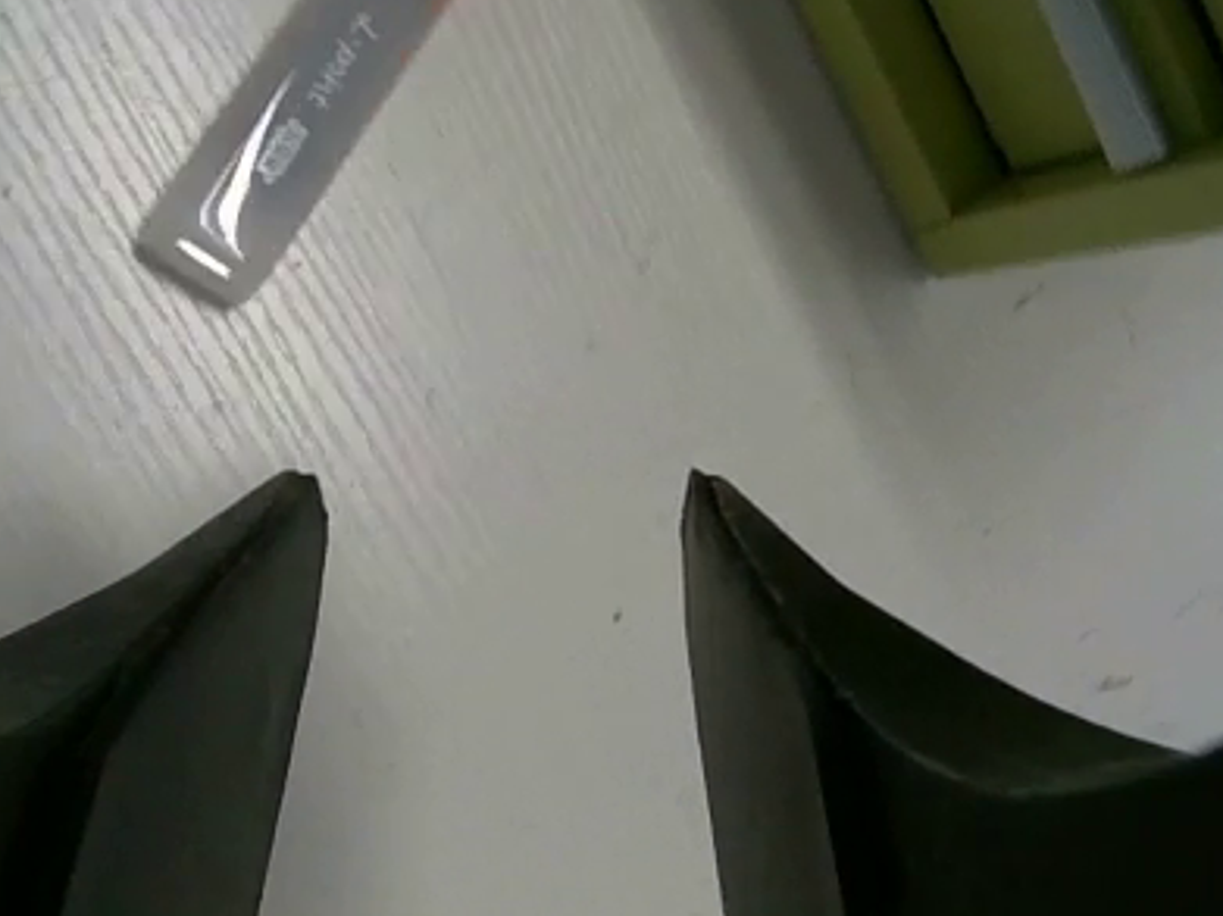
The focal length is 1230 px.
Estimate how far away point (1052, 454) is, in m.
0.32
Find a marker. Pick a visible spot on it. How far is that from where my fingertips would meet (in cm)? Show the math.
Where the fingertips would meet: at (499, 505), depth ≈ 14.9 cm
Marker: at (261, 164), depth ≈ 23.4 cm
Ahead = object depth - fingertip depth = 23.4 - 14.9 = 8.5 cm
Right of the fingertips ≈ -4.9 cm
Down from the fingertips ≈ -5.6 cm
Distance = √(ahead² + right² + down²) = √(8.5² + (-4.9)² + (-5.6)²) = 11.3 cm
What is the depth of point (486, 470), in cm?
25.3
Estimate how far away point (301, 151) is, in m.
0.24
